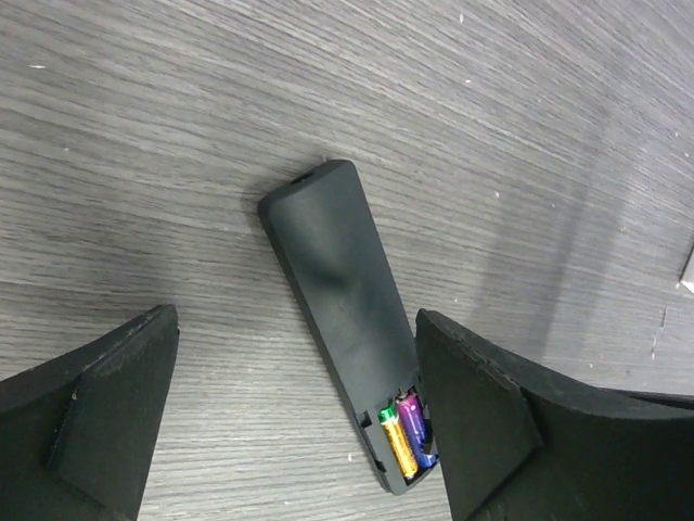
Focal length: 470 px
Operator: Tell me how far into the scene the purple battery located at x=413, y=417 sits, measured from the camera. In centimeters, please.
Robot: 20.3
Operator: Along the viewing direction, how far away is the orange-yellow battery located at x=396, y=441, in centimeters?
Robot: 20.1
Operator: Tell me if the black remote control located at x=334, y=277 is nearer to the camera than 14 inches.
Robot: Yep.
